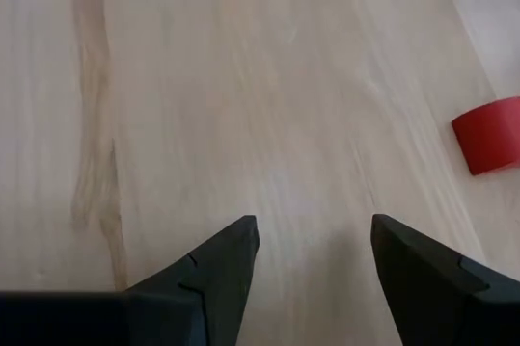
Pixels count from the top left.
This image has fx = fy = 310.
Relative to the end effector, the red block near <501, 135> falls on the right.
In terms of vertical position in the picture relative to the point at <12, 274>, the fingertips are further up.
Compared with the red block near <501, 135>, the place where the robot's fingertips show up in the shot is lower.
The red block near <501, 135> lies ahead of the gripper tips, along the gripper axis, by 0.040 m.
